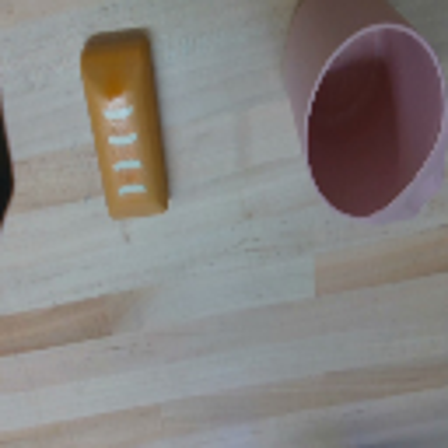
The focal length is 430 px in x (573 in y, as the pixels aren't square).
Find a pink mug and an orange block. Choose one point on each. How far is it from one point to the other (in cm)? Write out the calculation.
Pink mug: pixel (369, 120), depth ≈ 31.3 cm
Orange block: pixel (127, 124), depth ≈ 30.2 cm
Gap across the image ≈ 17.2 cm
Depth gap = 31.3 − 30.2 = 1.1 cm
Total distance = √(gap across the image² + depth gap²) = √(17.2² + 1.1²) = 17.2 cm
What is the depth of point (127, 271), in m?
0.382
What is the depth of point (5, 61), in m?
0.308
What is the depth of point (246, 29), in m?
0.307
